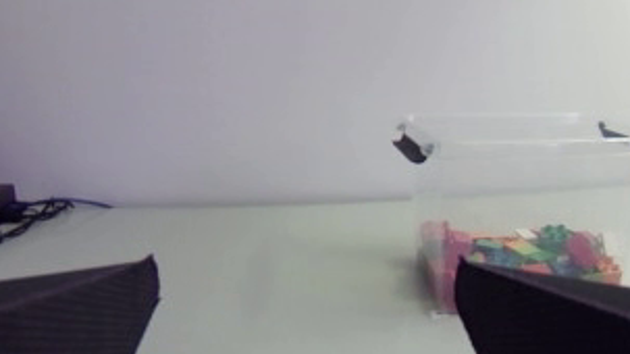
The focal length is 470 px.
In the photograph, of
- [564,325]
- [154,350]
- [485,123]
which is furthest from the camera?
[485,123]

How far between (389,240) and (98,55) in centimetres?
57.1

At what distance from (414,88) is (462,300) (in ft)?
2.351

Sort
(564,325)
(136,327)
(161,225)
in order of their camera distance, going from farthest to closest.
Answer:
(161,225) → (136,327) → (564,325)

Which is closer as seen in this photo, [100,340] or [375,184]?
[100,340]

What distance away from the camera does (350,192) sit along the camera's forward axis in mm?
824

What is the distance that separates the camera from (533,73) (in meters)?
0.783

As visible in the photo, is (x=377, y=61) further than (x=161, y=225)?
Yes

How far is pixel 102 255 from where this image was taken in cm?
60.0

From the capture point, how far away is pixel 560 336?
6.5cm

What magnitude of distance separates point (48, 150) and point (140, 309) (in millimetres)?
824

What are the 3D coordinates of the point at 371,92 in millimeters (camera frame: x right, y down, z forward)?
(95, -141, 781)

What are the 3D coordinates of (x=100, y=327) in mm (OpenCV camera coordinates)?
(-39, 28, 76)

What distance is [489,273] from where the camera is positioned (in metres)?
0.089

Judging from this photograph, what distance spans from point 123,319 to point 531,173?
387 mm

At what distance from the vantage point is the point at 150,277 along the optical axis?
0.326ft

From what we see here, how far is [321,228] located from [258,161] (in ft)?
0.588

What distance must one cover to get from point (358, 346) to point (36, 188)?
0.701 m

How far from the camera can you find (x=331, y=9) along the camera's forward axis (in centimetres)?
74.1

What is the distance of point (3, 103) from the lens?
74.7 centimetres

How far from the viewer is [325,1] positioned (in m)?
0.737

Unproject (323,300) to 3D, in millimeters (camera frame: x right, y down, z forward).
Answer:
(9, 132, 492)

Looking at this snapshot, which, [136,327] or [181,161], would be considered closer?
[136,327]
